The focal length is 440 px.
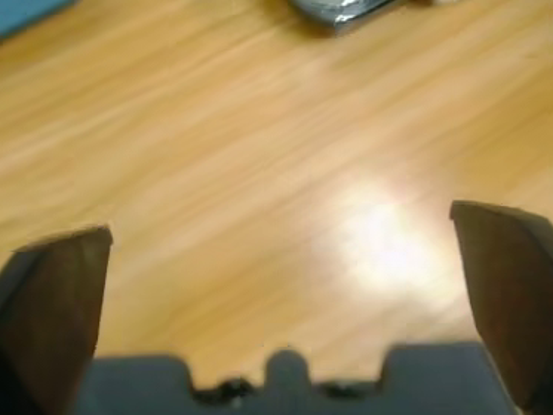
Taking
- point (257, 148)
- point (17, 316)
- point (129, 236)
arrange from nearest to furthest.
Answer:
point (17, 316)
point (129, 236)
point (257, 148)

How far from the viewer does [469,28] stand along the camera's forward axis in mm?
320

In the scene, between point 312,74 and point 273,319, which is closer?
point 273,319

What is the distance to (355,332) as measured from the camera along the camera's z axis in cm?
27.9

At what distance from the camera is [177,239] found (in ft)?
0.88

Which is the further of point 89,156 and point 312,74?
point 312,74

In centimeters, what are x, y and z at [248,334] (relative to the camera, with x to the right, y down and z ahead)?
(-1.8, 7.9, 26.7)

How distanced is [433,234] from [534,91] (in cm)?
13.0

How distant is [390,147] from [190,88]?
0.13m

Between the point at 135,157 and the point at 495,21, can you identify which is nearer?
the point at 135,157

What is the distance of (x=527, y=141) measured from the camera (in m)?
0.32

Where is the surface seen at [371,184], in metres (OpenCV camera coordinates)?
(0.062, -0.015, 0.293)

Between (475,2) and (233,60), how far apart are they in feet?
0.58

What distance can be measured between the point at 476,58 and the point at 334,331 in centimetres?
21.2

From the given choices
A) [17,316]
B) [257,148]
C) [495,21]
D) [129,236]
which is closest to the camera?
[17,316]

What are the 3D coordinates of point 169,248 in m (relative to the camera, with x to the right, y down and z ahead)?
(-0.065, 0.025, 0.265)

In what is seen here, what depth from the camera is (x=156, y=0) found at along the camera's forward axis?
28.2cm

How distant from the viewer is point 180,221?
0.880ft

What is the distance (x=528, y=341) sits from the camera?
0.271 ft

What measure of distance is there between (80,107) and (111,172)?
4.2cm

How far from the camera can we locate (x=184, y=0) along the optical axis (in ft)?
0.94

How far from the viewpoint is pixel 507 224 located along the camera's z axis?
0.10 m

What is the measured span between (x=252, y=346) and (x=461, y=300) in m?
0.14
